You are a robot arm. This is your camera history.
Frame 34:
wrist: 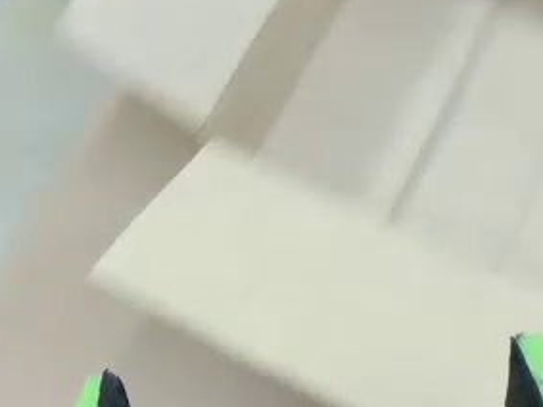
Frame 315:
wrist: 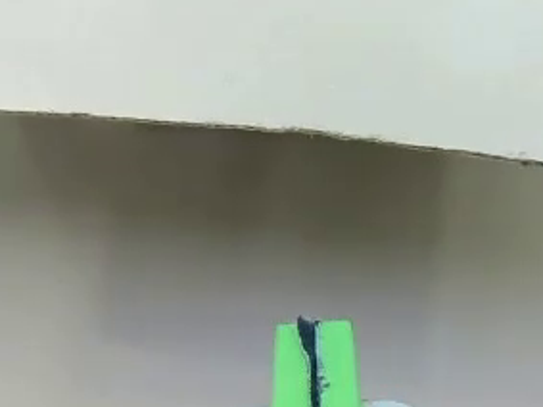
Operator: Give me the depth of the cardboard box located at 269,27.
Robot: 23.3 cm.
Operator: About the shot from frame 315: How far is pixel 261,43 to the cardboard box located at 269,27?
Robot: 0.7 cm.
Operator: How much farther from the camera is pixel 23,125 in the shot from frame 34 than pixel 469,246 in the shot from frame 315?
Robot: 120.7 cm.
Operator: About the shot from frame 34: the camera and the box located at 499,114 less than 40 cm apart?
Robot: No.
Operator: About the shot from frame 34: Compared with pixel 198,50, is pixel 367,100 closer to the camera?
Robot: No.
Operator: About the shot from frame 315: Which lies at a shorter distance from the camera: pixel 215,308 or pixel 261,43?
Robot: Pixel 261,43.
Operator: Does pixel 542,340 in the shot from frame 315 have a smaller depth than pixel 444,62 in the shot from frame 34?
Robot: Yes.
